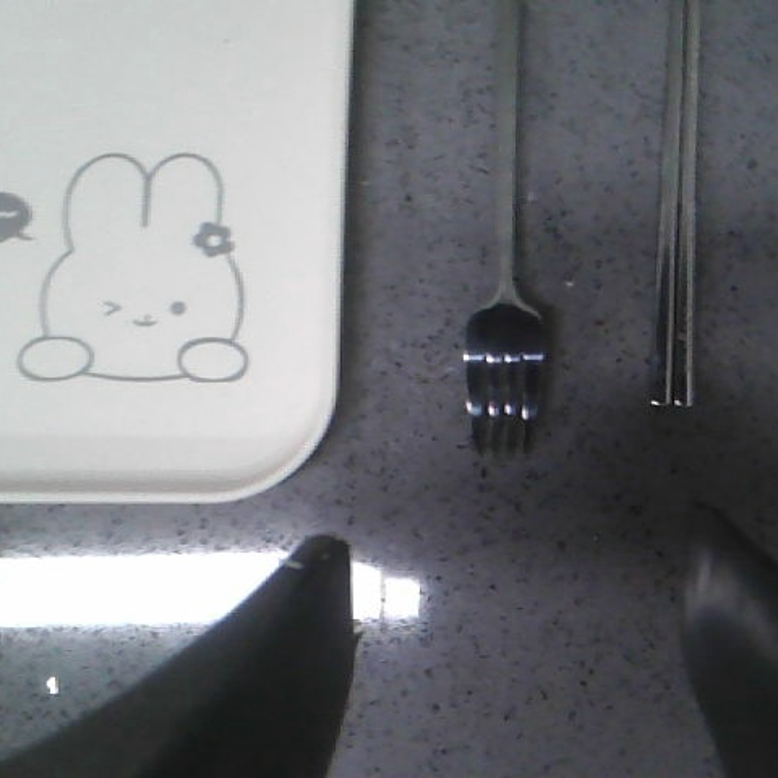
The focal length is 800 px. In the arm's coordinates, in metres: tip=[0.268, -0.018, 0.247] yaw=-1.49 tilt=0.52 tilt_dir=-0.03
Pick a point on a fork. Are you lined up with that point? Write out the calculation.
Fork: pixel (506, 339)
Going straight down, the gripper lands at: (498, 539)
Offset right in the image ≈ 0.004 m
Offset up in the image ≈ 0.061 m
Image right, in the arm's axes = (cos(yaw), sin(yaw)) = (cos(-1.49), sin(-1.49)) = (0.081, -0.997)
Image up, in the arm's axes = (-sin(yaw), cos(yaw)) = (0.997, 0.081)
Move = offset right × image right + offset up × image up = 0.004 × (0.081, -0.997) + 0.061 × (0.997, 0.081) = (0.061, 0.001) m
Goal = tip + move = (0.268, -0.018) + (0.061, 0.001) = (0.329, -0.017) m
Length of the move = √(0.061² + 0.001²) = 0.061 m
Lined up (within 0.02 m)? 0.061 ≥ 0.02, so no
